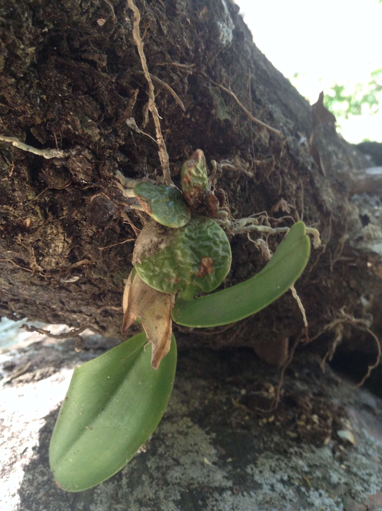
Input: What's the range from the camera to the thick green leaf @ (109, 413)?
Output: 15.0 cm
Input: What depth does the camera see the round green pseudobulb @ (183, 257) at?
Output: 14.5 cm
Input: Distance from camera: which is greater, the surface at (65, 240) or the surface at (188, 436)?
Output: The surface at (188, 436)
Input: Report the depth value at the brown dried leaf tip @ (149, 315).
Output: 15.0 cm
